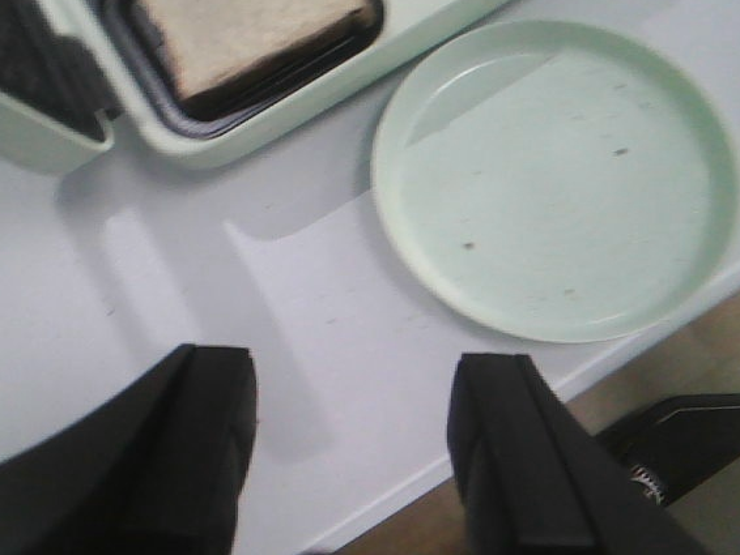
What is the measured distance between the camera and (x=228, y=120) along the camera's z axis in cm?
32.4

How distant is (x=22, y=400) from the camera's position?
356 mm

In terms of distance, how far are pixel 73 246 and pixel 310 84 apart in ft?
0.571

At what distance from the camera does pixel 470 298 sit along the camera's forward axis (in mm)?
338

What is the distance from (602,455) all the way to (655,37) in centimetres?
35.2

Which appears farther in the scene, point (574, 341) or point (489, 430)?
point (574, 341)

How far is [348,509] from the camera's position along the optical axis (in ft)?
1.077

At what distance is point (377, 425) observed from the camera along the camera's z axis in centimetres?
33.6

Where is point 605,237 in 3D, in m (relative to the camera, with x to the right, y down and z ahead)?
(0.124, -0.021, 0.339)

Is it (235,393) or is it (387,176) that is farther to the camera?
(387,176)

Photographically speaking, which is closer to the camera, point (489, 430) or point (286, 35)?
point (489, 430)

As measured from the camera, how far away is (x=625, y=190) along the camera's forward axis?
13.54 inches

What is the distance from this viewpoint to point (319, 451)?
0.336 metres

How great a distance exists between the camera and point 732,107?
13.93 inches

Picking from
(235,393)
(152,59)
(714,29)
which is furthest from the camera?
(714,29)

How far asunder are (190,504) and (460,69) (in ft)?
1.098

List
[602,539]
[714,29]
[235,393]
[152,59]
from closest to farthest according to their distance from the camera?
1. [602,539]
2. [235,393]
3. [152,59]
4. [714,29]

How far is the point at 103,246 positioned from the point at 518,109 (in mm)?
253

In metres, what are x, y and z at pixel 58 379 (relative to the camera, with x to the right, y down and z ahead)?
(-0.173, 0.056, 0.357)

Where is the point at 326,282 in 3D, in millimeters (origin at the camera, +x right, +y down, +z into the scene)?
(-24, 3, 356)

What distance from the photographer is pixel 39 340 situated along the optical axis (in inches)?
14.34

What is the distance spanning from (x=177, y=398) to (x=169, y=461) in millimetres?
15

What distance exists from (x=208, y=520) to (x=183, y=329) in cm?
29.5
